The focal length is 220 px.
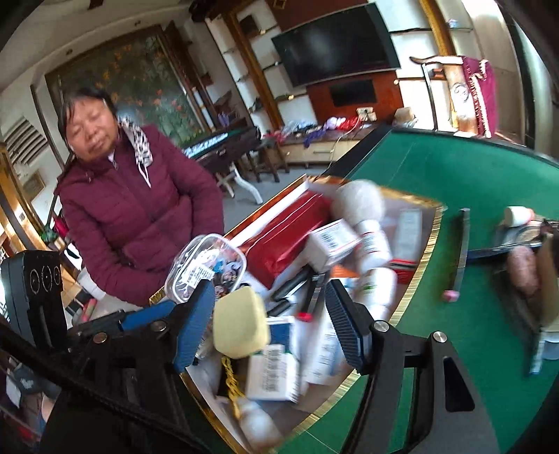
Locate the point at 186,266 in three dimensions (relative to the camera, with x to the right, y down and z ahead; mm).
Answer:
(-90, 41, 225)

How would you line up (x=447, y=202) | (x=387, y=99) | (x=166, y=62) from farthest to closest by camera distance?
(x=166, y=62) → (x=387, y=99) → (x=447, y=202)

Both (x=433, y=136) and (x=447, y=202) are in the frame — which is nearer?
(x=447, y=202)

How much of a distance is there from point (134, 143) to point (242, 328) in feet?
1.762

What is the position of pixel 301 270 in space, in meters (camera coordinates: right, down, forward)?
(0.038, 0.046, 0.240)

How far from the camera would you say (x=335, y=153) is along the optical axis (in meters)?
1.886

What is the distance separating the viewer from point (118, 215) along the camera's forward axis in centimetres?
47.1

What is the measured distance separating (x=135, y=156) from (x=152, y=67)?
9.252ft

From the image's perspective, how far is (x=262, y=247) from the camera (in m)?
0.265

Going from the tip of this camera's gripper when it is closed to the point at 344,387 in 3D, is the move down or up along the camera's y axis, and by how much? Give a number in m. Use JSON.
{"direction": "down", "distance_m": 0.074}

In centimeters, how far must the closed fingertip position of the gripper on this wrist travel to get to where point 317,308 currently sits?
8.3

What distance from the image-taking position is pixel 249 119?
8.769 ft

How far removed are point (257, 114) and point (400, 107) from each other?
177.9 centimetres

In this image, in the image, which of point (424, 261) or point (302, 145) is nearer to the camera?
point (424, 261)

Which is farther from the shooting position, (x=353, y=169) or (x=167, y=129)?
(x=167, y=129)

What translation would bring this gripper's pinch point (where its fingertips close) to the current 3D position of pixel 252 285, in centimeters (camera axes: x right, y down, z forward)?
(-2.0, 3.0, 12.4)

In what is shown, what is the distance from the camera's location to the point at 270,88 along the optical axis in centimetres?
222.6

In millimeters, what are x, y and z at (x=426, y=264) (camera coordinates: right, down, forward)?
(142, 31, 154)

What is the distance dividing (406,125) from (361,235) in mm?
1824

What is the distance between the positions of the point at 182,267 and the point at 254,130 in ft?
5.278

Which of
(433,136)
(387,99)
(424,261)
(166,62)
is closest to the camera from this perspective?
(424,261)

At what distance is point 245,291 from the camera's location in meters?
0.200

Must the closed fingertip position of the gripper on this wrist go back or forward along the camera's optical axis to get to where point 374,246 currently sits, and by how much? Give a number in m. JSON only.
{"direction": "forward", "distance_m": 0.059}

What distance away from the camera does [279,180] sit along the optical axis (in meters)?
2.227

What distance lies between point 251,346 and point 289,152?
231.9cm

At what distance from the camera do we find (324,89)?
1866 mm

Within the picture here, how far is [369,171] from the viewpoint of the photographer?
1.219 ft
